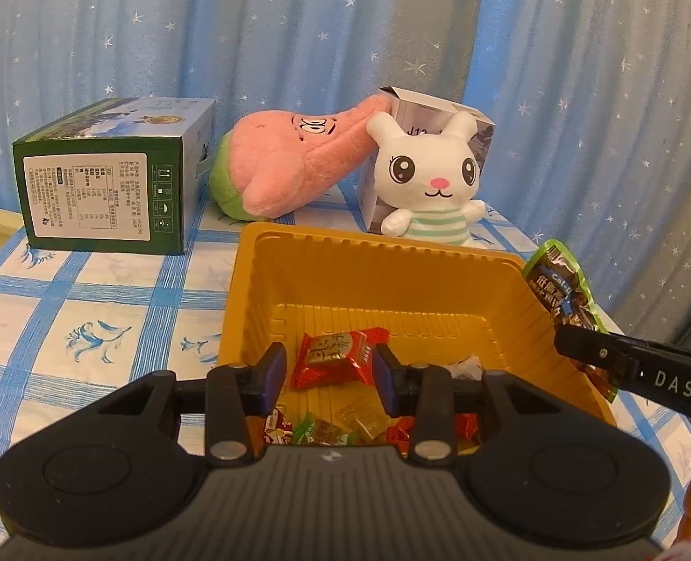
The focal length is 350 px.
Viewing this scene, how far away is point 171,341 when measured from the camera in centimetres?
25.0

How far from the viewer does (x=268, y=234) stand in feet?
0.884

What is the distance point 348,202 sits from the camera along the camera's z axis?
0.511 meters

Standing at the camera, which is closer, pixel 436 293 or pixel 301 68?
pixel 436 293

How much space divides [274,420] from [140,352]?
126mm

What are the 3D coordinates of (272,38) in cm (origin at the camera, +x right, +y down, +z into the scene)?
(-12.6, -43.2, 50.4)

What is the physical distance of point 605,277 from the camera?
809mm

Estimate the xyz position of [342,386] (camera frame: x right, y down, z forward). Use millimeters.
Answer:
(-2, 79, 252)

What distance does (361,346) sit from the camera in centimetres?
23.7

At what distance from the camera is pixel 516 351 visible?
0.296 m

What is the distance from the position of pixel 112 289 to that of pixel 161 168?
0.123 meters

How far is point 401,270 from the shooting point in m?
0.305

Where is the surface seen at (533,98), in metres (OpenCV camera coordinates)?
(0.381, -0.356, 0.553)

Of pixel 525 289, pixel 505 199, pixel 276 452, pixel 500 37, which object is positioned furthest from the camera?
pixel 505 199

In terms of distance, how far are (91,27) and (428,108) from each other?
71.2cm

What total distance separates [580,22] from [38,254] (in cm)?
93.2

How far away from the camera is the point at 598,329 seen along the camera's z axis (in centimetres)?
17.1

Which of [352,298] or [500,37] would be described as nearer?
[352,298]

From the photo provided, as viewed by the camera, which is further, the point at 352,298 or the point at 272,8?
the point at 272,8

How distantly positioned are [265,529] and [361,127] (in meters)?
0.404

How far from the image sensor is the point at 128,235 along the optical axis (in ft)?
1.001

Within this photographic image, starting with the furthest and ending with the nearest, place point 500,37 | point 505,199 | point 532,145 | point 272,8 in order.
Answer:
point 505,199, point 532,145, point 500,37, point 272,8

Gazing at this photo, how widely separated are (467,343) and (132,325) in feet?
0.982
